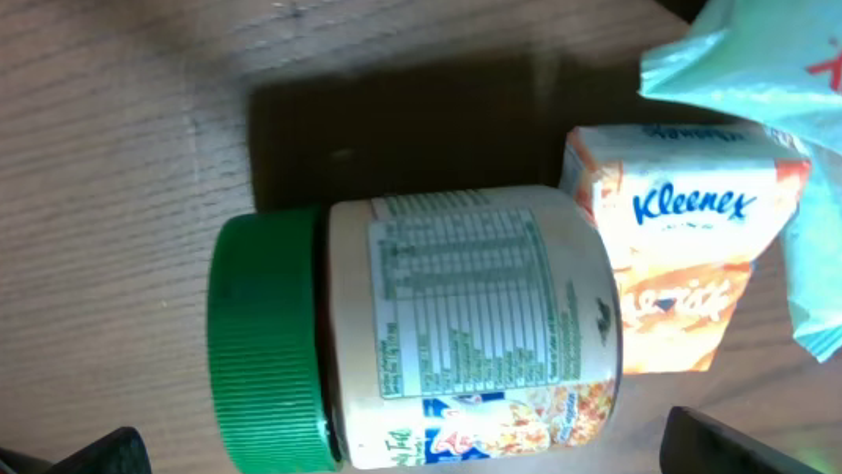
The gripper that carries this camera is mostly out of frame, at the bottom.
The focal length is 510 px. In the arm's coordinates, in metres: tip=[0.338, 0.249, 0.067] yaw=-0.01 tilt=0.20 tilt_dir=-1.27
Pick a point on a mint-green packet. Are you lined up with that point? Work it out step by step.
Mint-green packet: at (782, 62)
Spot straight below the gripper: (388, 421)
Gap right in the image ≈ 0.073 m
Gap up in the image ≈ 0.062 m
Image right, in the arm's axes = (cos(yaw), sin(yaw)) = (cos(-0.01), sin(-0.01)) = (1.000, -0.010)
Image up, in the arm's axes = (-sin(yaw), cos(yaw)) = (0.010, 1.000)
Move = gap right * image right + gap up * image up = 0.073 * (1.000, -0.010) + 0.062 * (0.010, 1.000) = (0.074, 0.061) m
Target = tip + move = (0.338, 0.249) + (0.074, 0.061) = (0.412, 0.310) m
Distance to move = sqrt(0.074^2 + 0.061^2) = 0.096 m
Lined up (within 0.02 m)? 0.096 >= 0.02, so no
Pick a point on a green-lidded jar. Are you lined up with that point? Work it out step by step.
Green-lidded jar: at (416, 317)
Spot straight below the gripper: (388, 421)
Gap right in the image ≈ 0.006 m
Gap up in the image ≈ 0.019 m
Image right, in the arm's axes = (cos(yaw), sin(yaw)) = (cos(-0.01), sin(-0.01)) = (1.000, -0.010)
Image up, in the arm's axes = (-sin(yaw), cos(yaw)) = (0.010, 1.000)
Move = gap right * image right + gap up * image up = 0.006 * (1.000, -0.010) + 0.019 * (0.010, 1.000) = (0.006, 0.019) m
Target = tip + move = (0.338, 0.249) + (0.006, 0.019) = (0.344, 0.268) m
Distance to move = sqrt(0.006^2 + 0.019^2) = 0.01992 m
Lined up (within 0.02 m)? 0.01992 < 0.02, so yes
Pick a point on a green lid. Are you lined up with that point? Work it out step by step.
Green lid: at (262, 301)
Spot straight below the gripper: (388, 421)
Gap right in the image ≈ -0.025 m
Gap up in the image ≈ 0.019 m
Image right, in the arm's axes = (cos(yaw), sin(yaw)) = (cos(-0.01), sin(-0.01)) = (1.000, -0.010)
Image up, in the arm's axes = (-sin(yaw), cos(yaw)) = (0.010, 1.000)
Move = gap right * image right + gap up * image up = -0.025 * (1.000, -0.010) + 0.019 * (0.010, 1.000) = (-0.025, 0.019) m
Target = tip + move = (0.338, 0.249) + (-0.025, 0.019) = (0.313, 0.268) m
Distance to move = sqrt((-0.025)^2 + 0.019^2) = 0.031 m
Lined up (within 0.02 m)? 0.031 >= 0.02, so no
